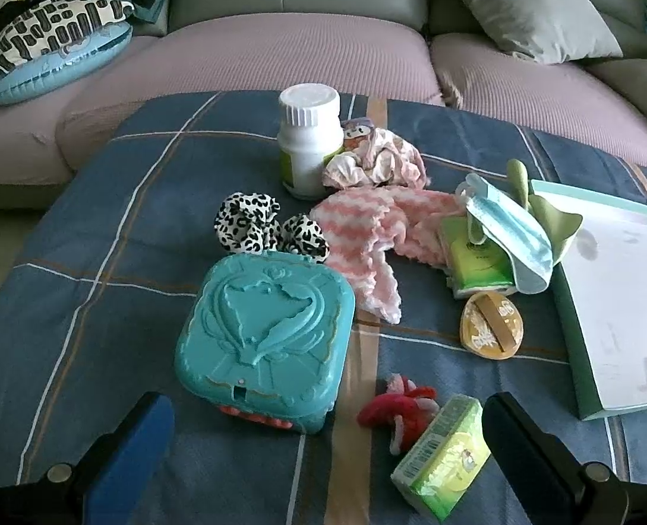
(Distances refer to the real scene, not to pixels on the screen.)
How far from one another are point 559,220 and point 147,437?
0.339 metres

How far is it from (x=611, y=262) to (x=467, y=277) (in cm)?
19.9

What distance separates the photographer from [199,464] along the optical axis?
0.636 ft

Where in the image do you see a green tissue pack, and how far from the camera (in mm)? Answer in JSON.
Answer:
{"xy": [439, 461], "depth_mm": 161}

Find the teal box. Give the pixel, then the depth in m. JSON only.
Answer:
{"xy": [264, 339], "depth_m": 0.164}

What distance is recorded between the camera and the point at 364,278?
260 mm

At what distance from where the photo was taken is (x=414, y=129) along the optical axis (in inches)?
16.34

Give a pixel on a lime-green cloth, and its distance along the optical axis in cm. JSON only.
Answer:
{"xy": [554, 223], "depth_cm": 27.8}

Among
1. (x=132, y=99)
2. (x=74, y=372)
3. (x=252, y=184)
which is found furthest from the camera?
(x=132, y=99)

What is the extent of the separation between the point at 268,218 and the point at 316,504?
0.202 m

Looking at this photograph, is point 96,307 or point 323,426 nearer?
point 323,426

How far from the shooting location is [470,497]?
0.179 m

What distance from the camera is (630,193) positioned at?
14.52 inches

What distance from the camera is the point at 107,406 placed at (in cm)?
21.1

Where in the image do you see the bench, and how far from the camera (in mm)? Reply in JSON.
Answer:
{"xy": [221, 522], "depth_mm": 171}

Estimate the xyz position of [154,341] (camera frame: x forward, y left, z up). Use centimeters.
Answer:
(24.5, 12.5, -5.7)

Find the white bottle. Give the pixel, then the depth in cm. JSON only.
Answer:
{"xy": [308, 143], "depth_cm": 29.6}

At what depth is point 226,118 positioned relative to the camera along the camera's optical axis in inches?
17.04

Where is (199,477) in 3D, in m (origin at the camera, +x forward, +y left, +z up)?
(0.188, 0.078, -0.132)

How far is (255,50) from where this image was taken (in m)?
0.622

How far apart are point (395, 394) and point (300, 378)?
0.256 feet

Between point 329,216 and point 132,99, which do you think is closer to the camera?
point 329,216
